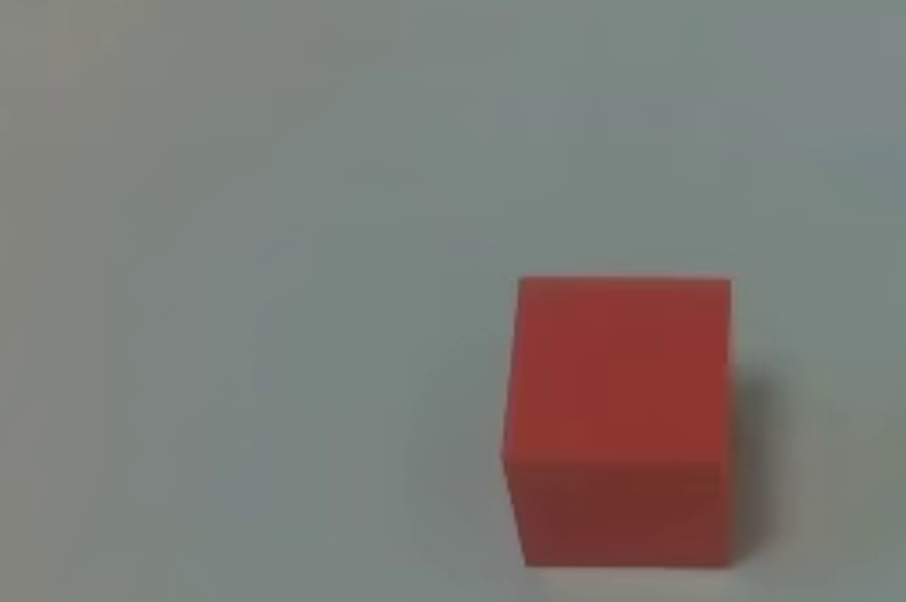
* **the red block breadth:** 37 mm.
